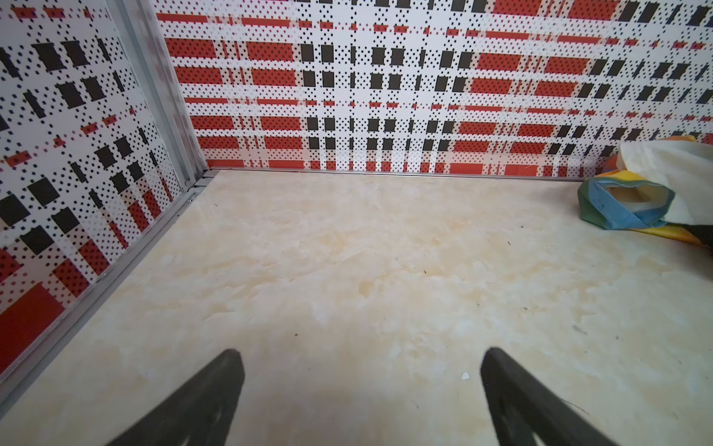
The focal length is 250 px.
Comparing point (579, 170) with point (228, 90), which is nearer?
point (228, 90)

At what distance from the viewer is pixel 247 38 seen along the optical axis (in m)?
0.370

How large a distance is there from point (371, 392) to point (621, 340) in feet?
0.767

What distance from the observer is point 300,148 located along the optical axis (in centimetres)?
47.6

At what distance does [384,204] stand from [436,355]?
0.214 m

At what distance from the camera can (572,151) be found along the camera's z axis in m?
0.503

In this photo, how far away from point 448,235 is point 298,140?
31.3cm

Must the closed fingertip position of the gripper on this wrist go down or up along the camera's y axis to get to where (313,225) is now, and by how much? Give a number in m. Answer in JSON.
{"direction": "up", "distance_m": 0.045}

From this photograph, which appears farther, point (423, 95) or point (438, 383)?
point (423, 95)

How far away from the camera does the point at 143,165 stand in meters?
0.377

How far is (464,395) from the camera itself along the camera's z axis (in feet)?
0.617

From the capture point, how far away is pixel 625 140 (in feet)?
1.606

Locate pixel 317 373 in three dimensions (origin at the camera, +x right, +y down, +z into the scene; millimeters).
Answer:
(-34, 111, 195)

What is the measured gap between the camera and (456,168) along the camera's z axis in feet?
1.682

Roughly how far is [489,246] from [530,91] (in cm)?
29.6

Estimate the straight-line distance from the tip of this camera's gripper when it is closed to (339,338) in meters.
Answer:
0.132

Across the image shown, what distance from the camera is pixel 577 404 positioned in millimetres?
186

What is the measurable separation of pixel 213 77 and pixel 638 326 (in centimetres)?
61.0

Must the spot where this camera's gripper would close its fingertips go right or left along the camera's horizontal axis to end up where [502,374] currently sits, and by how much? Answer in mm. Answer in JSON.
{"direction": "right", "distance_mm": 46}

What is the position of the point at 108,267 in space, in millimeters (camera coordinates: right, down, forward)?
(-332, 58, 328)

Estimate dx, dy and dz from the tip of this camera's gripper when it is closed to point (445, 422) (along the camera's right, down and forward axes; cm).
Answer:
(6.0, 8.1, 8.0)

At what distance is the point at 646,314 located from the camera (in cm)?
24.8

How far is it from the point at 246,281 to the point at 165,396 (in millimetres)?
102

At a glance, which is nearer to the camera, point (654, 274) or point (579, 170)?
point (654, 274)

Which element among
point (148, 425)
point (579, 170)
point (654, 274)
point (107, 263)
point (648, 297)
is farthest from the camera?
point (579, 170)

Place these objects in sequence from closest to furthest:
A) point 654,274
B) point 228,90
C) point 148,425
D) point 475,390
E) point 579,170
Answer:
1. point 148,425
2. point 475,390
3. point 654,274
4. point 228,90
5. point 579,170

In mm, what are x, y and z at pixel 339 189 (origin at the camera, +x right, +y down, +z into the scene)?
(-34, -47, 405)
